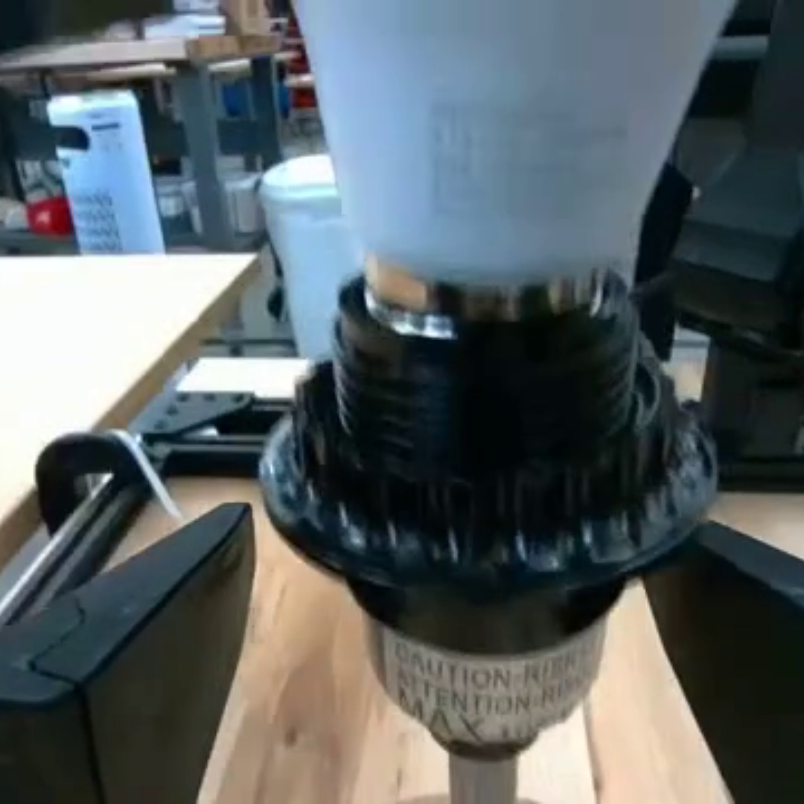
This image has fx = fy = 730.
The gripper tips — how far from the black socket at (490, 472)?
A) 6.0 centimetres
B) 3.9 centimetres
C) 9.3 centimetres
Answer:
B
